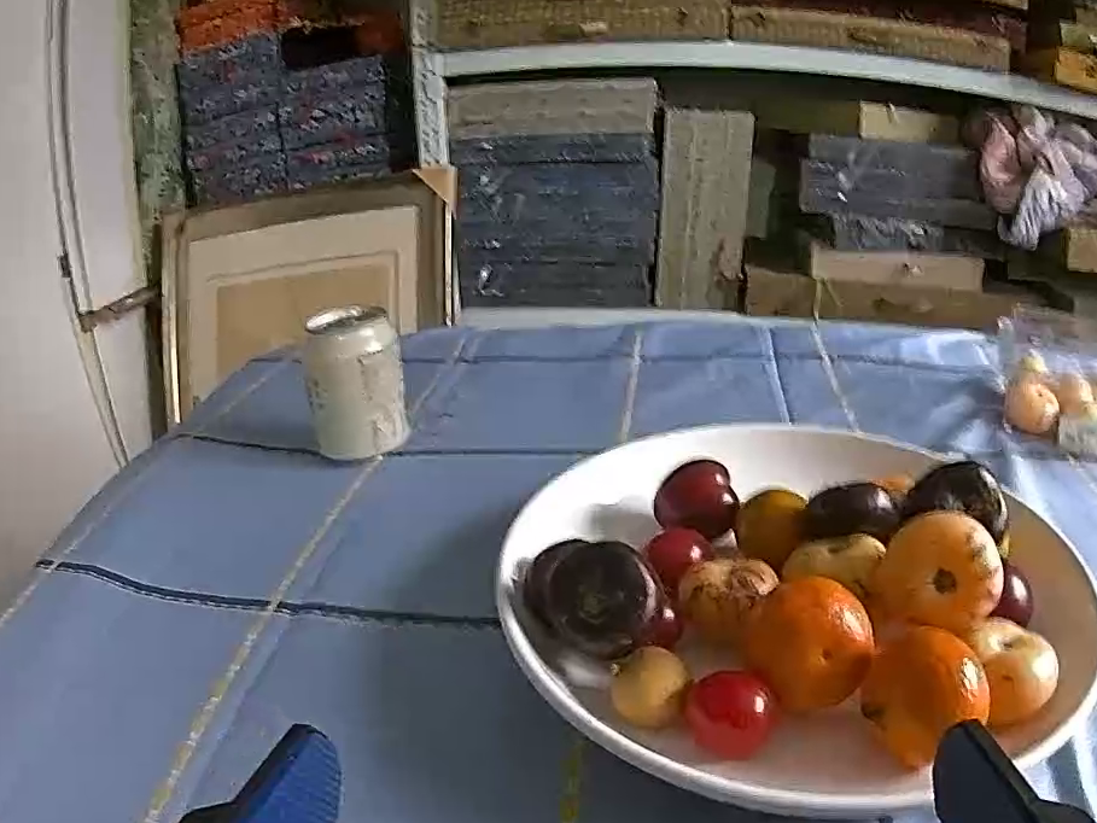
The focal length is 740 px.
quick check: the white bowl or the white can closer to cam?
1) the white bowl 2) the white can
1)
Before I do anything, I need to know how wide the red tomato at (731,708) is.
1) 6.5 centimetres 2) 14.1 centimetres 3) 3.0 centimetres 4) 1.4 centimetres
3)
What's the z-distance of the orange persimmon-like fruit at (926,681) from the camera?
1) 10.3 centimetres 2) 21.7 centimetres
2)
